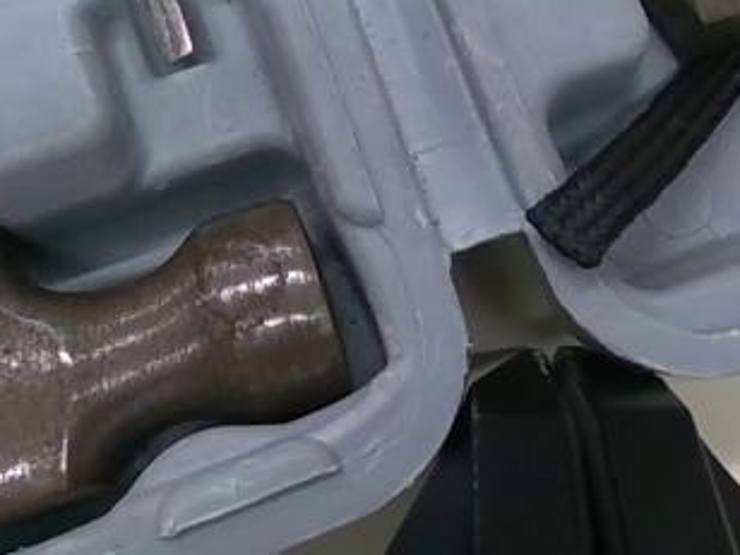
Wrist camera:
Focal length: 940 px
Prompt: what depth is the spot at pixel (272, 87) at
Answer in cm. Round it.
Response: 10 cm

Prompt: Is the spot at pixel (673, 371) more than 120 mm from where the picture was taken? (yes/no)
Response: no

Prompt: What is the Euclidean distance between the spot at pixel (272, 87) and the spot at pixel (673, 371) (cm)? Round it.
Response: 5 cm

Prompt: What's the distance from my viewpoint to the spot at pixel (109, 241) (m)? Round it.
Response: 0.10 m

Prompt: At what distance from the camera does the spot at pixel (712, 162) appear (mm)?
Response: 98 mm

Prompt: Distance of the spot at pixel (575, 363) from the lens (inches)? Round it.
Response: 3 in

